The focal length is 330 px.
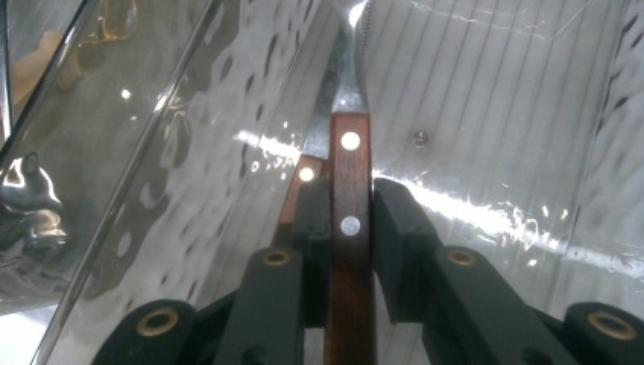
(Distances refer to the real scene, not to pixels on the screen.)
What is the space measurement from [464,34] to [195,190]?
0.151 meters

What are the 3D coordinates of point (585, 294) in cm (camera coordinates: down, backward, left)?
(4.1, -12.2, -9.9)

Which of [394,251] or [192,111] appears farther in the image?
[192,111]

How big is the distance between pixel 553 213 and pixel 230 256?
0.491 ft

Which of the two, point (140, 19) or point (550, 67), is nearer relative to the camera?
point (140, 19)

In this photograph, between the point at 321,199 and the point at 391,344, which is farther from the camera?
the point at 391,344

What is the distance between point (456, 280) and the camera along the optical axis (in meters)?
0.061

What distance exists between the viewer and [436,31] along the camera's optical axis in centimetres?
17.0

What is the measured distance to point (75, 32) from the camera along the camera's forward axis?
3.94 inches

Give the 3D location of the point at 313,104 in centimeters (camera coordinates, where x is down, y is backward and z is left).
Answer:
(-4.1, -16.9, 0.4)

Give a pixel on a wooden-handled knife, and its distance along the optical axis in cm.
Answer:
(350,163), 9.6 cm

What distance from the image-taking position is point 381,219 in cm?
8.7

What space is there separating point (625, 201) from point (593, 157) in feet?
0.107

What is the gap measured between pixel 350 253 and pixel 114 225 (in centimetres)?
6.4

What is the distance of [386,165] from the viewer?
158 millimetres

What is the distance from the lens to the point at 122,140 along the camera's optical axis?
13.2 centimetres

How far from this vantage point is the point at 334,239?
9.1 cm

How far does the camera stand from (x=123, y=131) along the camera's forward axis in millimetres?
131
